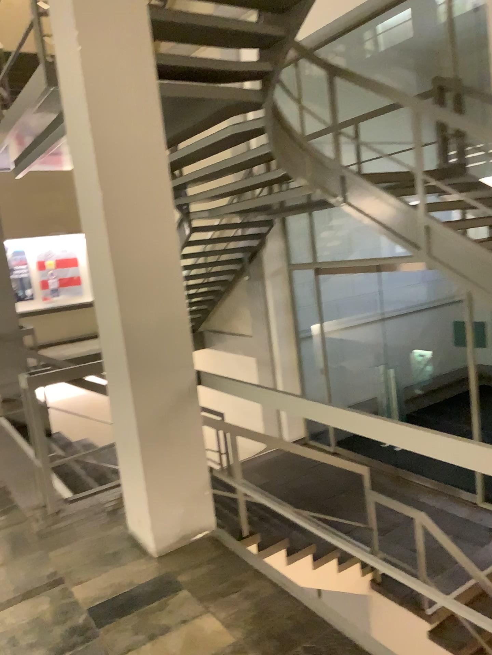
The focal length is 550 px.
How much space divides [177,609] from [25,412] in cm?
177

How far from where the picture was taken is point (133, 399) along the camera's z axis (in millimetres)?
2738

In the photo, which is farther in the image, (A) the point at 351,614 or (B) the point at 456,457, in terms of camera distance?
(A) the point at 351,614

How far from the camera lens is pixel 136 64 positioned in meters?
2.66

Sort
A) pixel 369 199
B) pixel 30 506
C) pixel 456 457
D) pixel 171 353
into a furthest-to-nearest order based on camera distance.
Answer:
pixel 369 199
pixel 30 506
pixel 171 353
pixel 456 457

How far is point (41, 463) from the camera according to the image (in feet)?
11.8

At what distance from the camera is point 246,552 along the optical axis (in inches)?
109

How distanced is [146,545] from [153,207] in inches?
68.4

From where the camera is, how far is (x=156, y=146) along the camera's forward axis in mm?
2770

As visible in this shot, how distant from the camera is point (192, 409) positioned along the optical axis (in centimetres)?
296

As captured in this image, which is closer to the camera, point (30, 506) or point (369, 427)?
point (369, 427)

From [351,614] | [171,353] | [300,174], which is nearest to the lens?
[351,614]

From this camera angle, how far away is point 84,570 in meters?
2.75

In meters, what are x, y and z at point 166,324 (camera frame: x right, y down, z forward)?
(-0.40, 0.02, 2.81)

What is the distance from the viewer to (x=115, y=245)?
2.65 m

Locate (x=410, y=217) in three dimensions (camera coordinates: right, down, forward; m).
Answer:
(1.25, -0.78, 4.17)

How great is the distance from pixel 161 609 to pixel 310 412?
3.70 feet

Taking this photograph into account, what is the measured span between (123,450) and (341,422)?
1385mm

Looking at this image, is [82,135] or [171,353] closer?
[82,135]

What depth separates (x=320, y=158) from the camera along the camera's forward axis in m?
4.89

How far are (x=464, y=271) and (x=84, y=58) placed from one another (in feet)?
9.09

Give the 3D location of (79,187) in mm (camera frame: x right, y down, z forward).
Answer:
(-797, -644, 2650)

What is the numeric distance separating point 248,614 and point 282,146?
3.73 m
